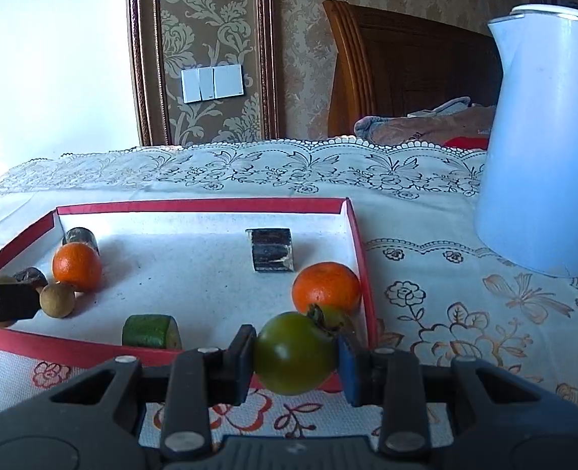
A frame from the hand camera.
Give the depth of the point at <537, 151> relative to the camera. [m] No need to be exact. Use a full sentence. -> The point at <537, 151> appears at a camera distance of 0.26 m.
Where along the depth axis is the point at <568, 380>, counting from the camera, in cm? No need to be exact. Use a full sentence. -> The point at <568, 380> lies at roughly 17 cm from the camera.
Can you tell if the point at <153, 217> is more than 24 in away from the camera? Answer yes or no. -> no
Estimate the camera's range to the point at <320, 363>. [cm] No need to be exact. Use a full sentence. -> The range from the camera to the point at <320, 363> is 12 cm.
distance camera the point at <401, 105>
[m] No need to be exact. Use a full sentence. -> Relative to the camera, the point at <401, 105> sits at a depth of 1.26 m.
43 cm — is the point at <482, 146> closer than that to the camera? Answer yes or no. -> no
